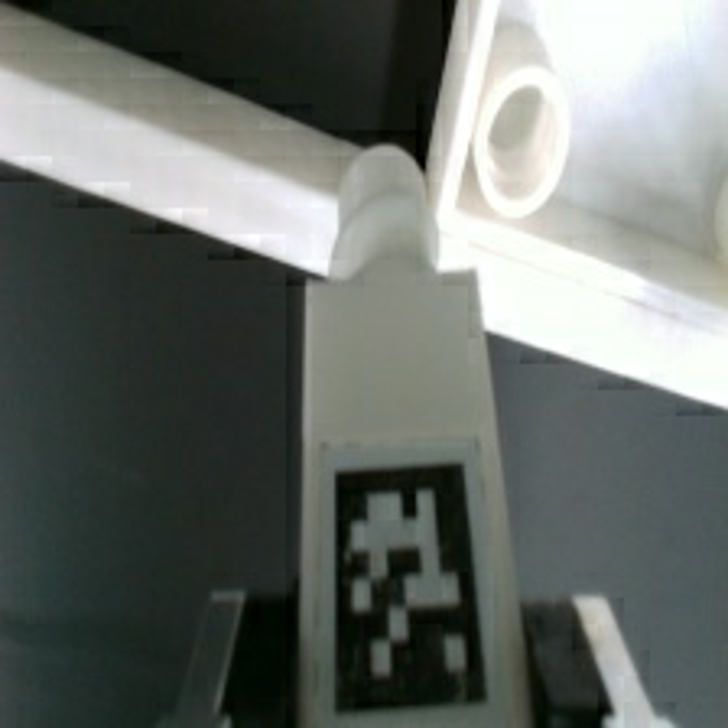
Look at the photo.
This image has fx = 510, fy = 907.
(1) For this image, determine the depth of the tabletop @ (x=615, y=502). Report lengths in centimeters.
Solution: 29.2 centimeters
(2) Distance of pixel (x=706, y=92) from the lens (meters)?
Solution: 0.207 meters
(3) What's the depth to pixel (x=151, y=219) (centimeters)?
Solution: 22.7 centimeters
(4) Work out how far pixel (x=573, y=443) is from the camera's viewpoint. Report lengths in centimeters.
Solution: 27.6 centimeters
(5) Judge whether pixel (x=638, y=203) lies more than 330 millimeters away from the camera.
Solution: no
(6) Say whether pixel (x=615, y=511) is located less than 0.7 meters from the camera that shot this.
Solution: yes
